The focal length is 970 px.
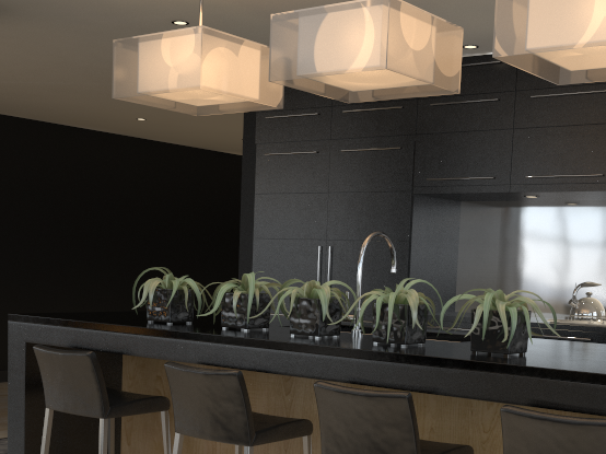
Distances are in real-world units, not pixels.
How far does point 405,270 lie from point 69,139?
17.3 ft

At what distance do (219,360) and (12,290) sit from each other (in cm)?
704

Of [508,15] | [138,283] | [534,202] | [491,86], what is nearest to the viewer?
[508,15]

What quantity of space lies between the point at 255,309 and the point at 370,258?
309 centimetres

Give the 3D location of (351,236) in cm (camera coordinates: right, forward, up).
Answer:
(35, 700, -7)

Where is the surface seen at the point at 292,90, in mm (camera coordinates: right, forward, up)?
(-78, 7405, 1001)

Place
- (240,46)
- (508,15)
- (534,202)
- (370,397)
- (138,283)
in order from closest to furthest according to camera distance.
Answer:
(370,397)
(508,15)
(240,46)
(534,202)
(138,283)

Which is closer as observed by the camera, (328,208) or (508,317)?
(508,317)

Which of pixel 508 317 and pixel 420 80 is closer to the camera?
pixel 508 317

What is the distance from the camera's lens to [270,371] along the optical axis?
341 cm

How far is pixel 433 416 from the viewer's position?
3655mm

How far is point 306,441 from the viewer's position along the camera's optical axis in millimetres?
3687

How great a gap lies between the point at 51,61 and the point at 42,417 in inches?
143

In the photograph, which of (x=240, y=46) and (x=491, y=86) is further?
(x=491, y=86)

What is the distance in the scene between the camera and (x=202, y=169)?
12.4 metres

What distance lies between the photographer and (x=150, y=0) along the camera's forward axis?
5.49 m

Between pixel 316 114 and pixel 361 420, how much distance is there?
4.41 metres

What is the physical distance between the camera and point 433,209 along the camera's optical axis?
22.8 feet

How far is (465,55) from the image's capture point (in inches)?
257

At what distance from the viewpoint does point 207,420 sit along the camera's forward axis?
350 centimetres

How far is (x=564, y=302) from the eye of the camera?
6715mm

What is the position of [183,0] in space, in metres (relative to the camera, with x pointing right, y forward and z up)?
(-0.65, 5.46, 1.21)

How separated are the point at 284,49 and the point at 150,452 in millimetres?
2024
